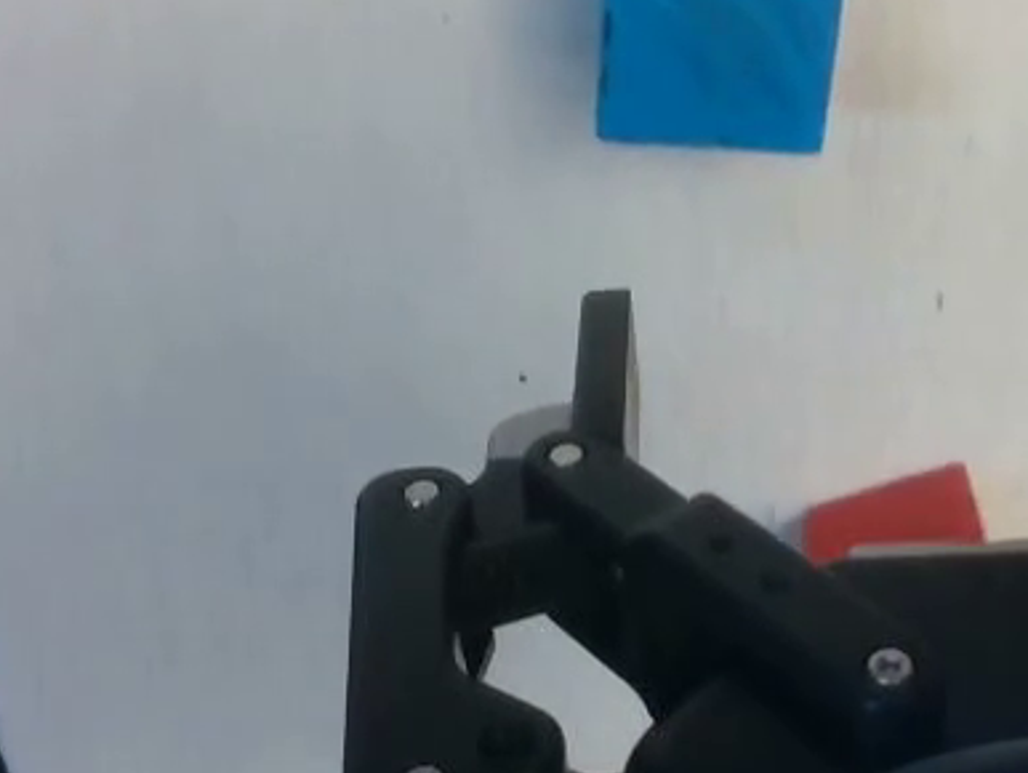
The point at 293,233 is 0 millimeters above the work surface.
